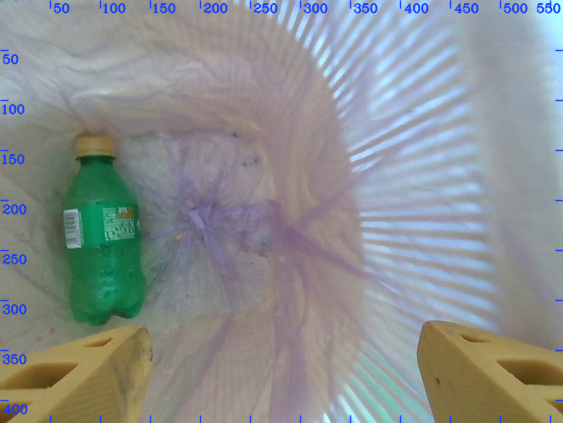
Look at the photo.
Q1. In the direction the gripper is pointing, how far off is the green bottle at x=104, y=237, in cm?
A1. 17.7 centimeters

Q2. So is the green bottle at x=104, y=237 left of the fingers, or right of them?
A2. left

